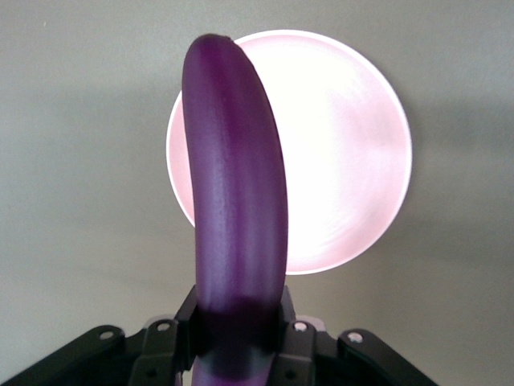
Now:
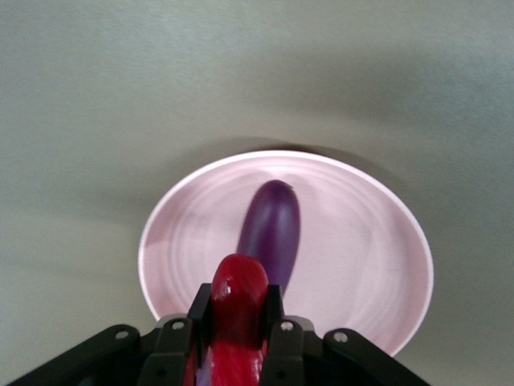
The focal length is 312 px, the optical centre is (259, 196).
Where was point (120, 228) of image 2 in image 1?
[154, 140]
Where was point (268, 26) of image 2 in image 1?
out of view
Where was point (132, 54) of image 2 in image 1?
out of view
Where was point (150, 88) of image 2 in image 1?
[168, 13]
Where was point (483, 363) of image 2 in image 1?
[494, 242]
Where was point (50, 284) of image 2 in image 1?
[105, 202]
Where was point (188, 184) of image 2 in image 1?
hidden
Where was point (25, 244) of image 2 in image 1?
[87, 166]
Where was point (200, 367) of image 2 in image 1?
on the gripper
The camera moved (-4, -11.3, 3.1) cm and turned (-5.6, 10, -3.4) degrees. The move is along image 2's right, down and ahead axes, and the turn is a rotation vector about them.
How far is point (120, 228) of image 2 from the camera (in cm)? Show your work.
Same point in image 1: (154, 140)
Lens distortion: small
Without the rotation = (154, 140) rotated by (5.6, -10, 3.4) degrees = (90, 93)
Parallax in y = 93 − 228 = -135 px
Pixels from centre = 93 − 196 = -103 px
Depth = (focal length × move down − pixels from centre × move ahead) / parallax = (312 × (-11.3) − (-103) × 3.1) / (-135) = (-3525.6 − (-319.3)) / (-135) = -3206.3 / (-135) = 23.8 cm
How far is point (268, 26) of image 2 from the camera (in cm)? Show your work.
Same point in image 1: out of view, so can't triangulate
Estimated depth ≈ 17.2 cm
